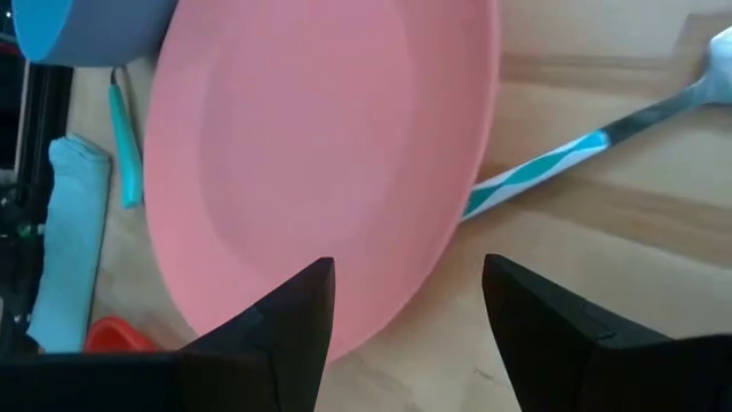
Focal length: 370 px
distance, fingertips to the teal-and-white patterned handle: 0.055 m
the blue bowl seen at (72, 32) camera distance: 0.236 m
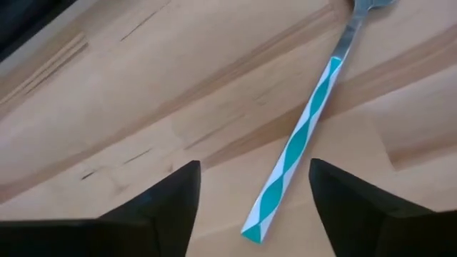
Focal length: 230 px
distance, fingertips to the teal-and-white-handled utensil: 0.044 m
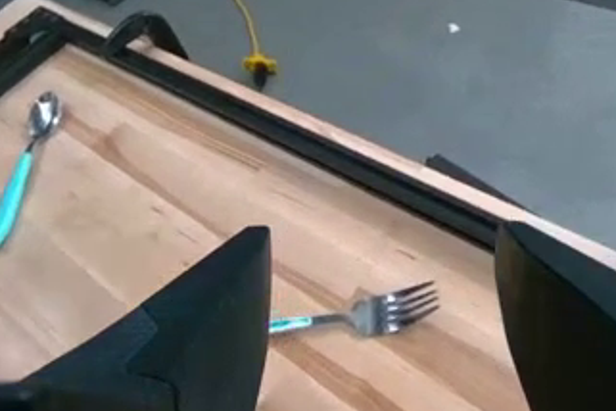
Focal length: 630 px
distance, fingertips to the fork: 0.339 m
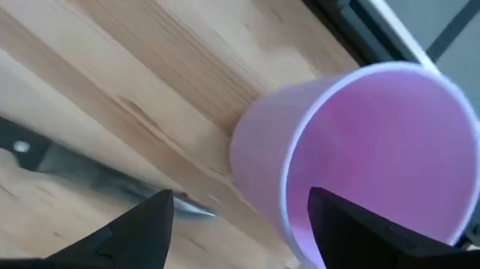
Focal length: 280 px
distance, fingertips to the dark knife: 0.118 m
